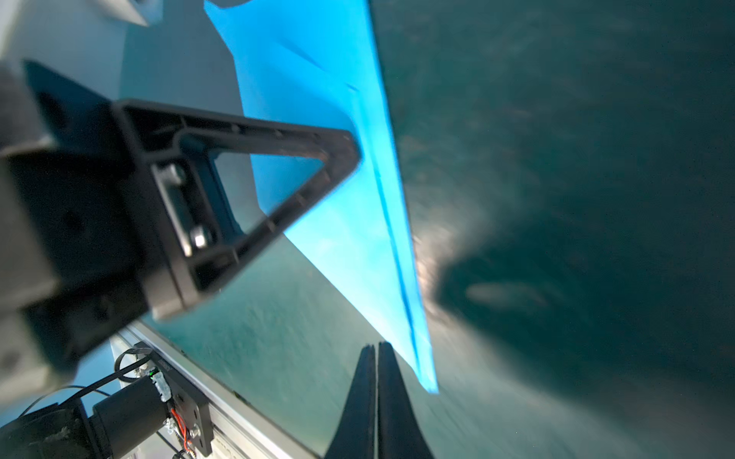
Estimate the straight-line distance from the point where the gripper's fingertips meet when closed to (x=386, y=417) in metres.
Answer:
0.032

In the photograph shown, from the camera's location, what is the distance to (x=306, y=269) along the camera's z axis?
153 millimetres

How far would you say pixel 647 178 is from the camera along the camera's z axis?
70 millimetres

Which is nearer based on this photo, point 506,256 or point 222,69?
point 506,256

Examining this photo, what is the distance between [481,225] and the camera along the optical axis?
0.095m

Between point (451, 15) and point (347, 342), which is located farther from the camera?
point (347, 342)

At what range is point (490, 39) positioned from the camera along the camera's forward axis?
0.275 ft

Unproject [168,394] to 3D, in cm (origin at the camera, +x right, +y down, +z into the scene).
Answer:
(-24.3, 20.5, 31.1)

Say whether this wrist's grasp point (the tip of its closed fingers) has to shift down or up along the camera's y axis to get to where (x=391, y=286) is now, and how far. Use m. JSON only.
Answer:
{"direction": "up", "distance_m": 0.018}

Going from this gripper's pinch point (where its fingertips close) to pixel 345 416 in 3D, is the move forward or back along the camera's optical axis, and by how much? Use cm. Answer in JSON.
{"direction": "back", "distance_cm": 3.1}

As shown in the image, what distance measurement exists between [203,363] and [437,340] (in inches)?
10.79

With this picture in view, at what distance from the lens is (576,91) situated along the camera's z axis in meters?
0.075

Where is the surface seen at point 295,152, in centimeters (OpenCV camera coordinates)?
(-3.1, -2.4, 10.7)

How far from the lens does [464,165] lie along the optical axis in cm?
9.5

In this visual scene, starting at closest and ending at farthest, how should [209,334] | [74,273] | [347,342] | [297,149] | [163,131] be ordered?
[74,273] < [163,131] < [297,149] < [347,342] < [209,334]

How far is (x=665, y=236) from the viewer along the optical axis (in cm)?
7.0

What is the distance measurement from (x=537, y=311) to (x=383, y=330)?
69 mm

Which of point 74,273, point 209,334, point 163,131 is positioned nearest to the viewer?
point 74,273

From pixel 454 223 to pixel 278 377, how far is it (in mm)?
177

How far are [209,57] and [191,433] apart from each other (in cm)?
35.4

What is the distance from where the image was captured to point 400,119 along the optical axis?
10.5 centimetres

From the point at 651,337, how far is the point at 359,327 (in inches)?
4.36

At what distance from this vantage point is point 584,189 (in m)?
0.078

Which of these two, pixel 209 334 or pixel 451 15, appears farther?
pixel 209 334

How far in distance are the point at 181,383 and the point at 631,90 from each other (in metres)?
0.425

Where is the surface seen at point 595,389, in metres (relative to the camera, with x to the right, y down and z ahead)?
(0.074, 0.055, 0.085)

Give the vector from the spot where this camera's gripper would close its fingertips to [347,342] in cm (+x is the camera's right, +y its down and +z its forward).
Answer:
(-1.1, 1.8, 5.1)
